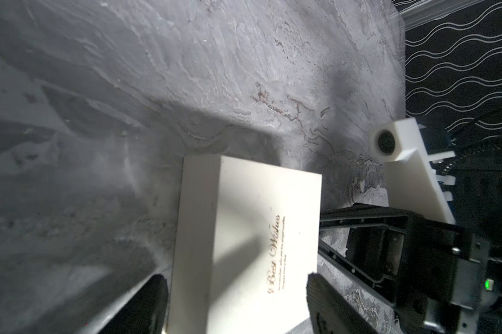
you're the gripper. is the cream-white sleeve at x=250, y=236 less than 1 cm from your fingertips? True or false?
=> false
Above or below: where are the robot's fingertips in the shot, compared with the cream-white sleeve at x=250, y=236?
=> below
